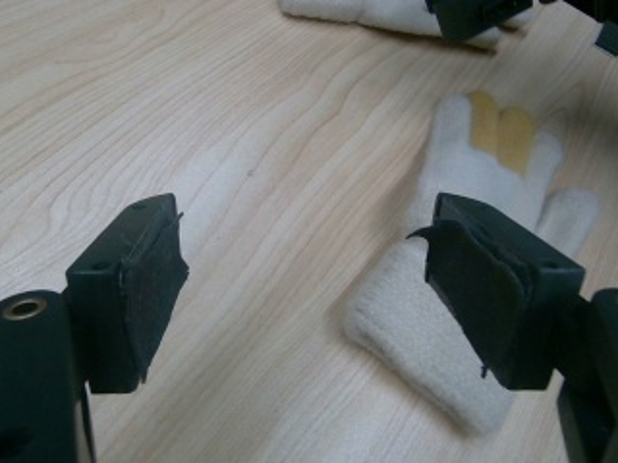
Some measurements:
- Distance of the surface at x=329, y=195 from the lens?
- 8.6 in or so.
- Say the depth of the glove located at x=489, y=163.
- The camera is 8.9 in from the glove located at x=489, y=163.
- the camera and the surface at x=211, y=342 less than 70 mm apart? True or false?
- False
